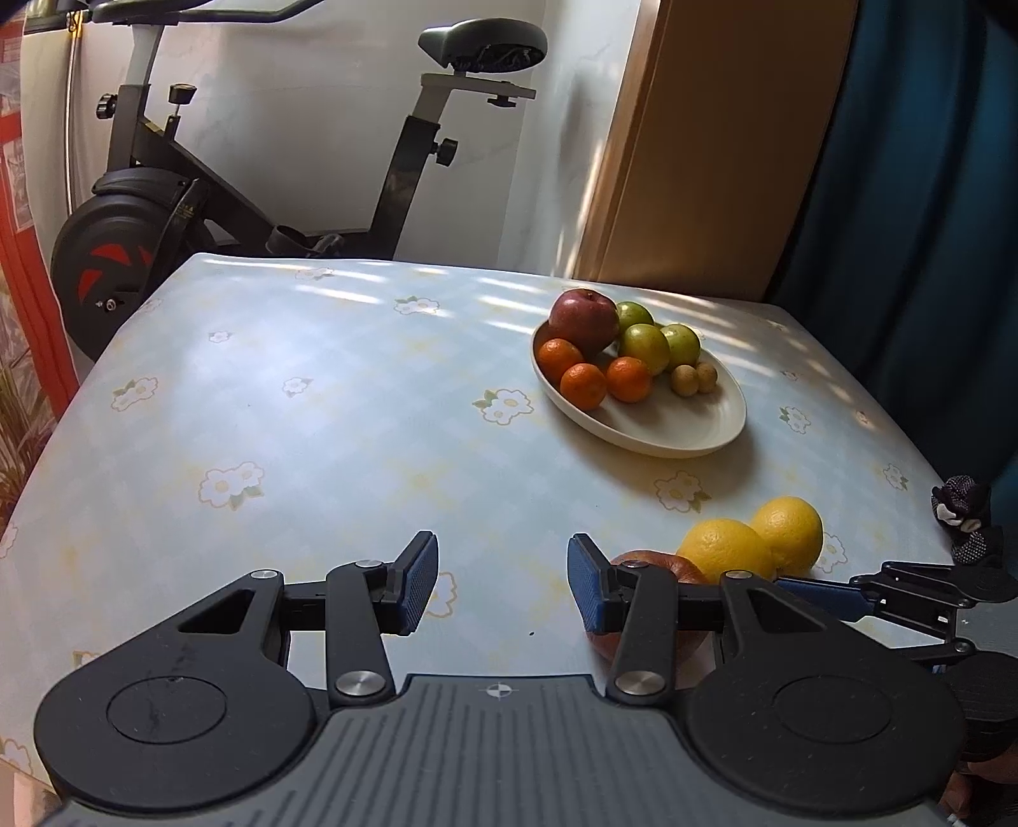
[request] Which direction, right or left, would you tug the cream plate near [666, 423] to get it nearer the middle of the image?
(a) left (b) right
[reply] a
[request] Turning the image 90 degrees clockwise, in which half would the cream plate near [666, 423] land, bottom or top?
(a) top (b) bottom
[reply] b
